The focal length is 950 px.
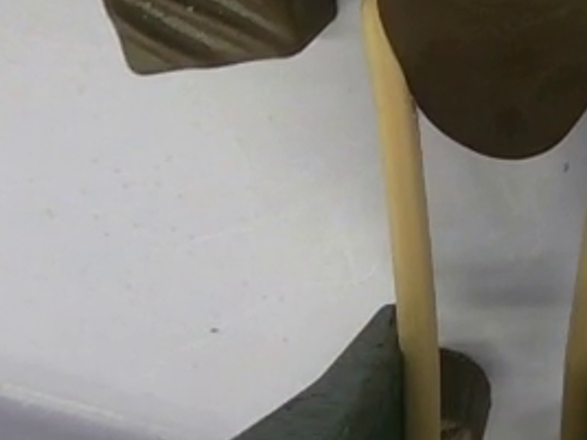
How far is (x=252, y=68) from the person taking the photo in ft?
0.463

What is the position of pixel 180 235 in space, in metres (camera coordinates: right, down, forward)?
(-0.017, 0.002, 0.161)

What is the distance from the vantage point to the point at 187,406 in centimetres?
18.3

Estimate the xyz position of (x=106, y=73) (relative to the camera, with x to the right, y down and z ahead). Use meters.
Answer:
(-0.026, -0.021, 0.146)

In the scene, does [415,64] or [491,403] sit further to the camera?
[491,403]

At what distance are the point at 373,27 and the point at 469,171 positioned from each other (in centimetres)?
3.8

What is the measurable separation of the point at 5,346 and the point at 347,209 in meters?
0.069

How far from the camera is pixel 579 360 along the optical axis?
123mm

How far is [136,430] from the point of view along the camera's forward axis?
0.189 metres

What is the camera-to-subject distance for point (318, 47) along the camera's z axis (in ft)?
0.449

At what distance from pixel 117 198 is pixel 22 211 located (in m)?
0.016

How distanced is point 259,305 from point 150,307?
0.062 feet

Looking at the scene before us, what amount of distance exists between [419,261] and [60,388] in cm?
9.0

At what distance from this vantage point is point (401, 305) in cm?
12.4

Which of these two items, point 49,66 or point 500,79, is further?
point 49,66

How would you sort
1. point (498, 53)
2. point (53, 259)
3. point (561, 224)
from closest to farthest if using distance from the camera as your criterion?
point (498, 53), point (561, 224), point (53, 259)

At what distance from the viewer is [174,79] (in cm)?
14.5

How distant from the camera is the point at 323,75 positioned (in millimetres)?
140

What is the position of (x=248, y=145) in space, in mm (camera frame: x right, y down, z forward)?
(-6, -11, 149)

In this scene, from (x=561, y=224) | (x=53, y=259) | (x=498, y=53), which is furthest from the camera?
(x=53, y=259)

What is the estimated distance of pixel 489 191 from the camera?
0.477 feet

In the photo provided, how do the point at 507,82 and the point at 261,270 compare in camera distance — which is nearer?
the point at 507,82

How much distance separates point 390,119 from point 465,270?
4.6 centimetres
